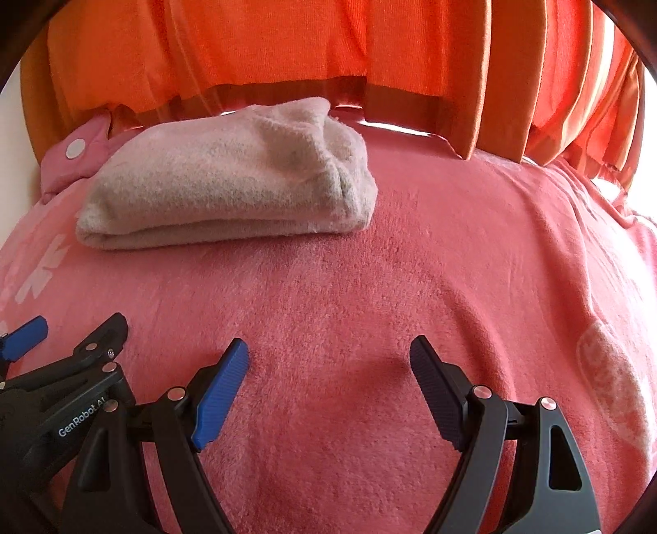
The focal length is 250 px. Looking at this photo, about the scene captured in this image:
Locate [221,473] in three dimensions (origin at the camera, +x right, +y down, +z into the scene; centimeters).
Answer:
(-5.4, 9.8, 9.0)

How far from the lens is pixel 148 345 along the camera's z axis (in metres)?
0.128

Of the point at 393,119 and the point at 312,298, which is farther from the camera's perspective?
the point at 393,119

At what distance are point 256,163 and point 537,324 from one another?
9.01 inches

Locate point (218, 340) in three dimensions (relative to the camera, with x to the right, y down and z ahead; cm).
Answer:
(-6.5, 3.7, 13.6)

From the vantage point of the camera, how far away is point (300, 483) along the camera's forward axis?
0.091 m

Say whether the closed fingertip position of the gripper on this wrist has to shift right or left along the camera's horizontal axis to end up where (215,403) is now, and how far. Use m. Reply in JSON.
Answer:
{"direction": "left", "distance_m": 0.042}

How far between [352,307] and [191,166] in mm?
142

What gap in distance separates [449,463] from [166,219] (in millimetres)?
230

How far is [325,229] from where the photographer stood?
17.5 centimetres

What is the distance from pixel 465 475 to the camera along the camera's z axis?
0.137ft

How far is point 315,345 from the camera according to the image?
0.136 metres

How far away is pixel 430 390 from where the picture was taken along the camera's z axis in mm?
92

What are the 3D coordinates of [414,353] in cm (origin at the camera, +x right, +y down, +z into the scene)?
(4.1, 3.7, 11.5)

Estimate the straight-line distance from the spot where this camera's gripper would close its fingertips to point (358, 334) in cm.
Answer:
1.9

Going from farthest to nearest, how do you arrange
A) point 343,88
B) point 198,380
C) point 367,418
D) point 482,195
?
point 343,88 > point 482,195 > point 367,418 > point 198,380

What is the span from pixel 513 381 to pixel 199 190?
227 mm

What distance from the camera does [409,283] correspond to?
0.530 feet

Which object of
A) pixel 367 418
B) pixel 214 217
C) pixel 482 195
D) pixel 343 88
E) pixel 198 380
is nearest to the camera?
pixel 198 380

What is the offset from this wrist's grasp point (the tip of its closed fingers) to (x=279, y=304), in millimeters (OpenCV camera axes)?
(-32, -19, 23)

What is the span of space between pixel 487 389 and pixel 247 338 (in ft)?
0.404

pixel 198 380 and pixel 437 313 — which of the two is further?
pixel 437 313

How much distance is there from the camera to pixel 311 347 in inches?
5.33

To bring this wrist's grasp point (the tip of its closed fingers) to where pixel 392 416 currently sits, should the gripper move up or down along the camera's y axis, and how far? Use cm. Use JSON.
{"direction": "down", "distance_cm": 3.4}

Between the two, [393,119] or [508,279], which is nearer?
[508,279]

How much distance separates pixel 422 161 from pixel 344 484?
0.331 meters

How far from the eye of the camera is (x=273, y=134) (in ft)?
0.526
